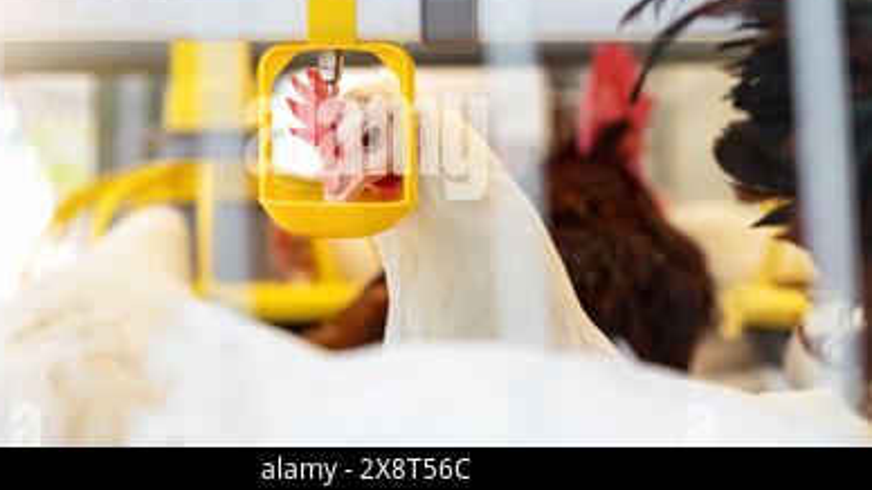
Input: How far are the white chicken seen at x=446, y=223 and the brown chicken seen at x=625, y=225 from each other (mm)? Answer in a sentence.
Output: In the real scene, the white chicken seen at x=446, y=223 and the brown chicken seen at x=625, y=225 are separated by 434 millimetres, point to point.
